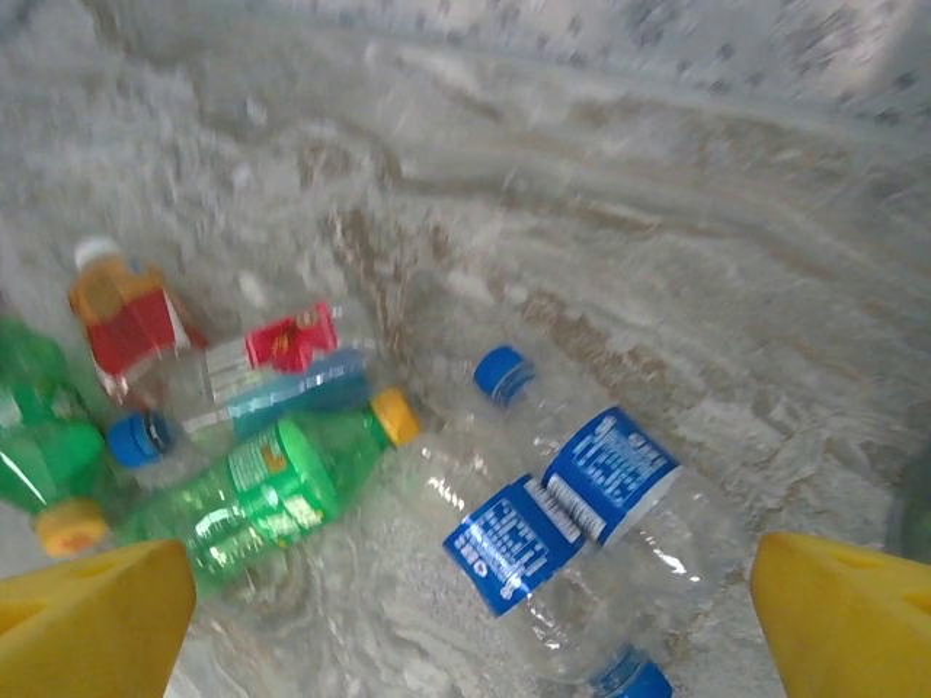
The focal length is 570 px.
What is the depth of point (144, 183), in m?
0.462
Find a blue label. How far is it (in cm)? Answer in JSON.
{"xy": [518, 537], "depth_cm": 24.8}
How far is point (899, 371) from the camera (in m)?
0.312
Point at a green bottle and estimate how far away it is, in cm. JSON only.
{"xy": [288, 479], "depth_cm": 27.5}
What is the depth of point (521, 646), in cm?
28.2
